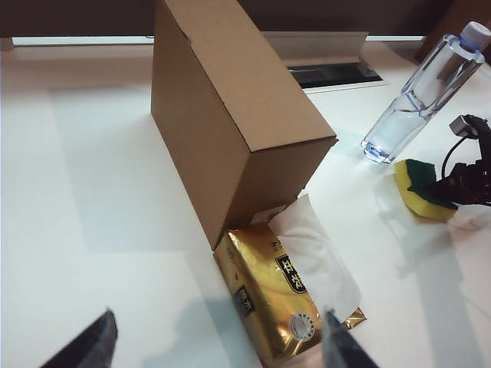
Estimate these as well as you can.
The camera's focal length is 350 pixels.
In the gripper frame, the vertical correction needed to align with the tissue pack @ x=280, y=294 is 6.6 inches down.
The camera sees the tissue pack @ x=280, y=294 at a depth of 12.8 inches.
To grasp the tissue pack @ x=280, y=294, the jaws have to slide right.
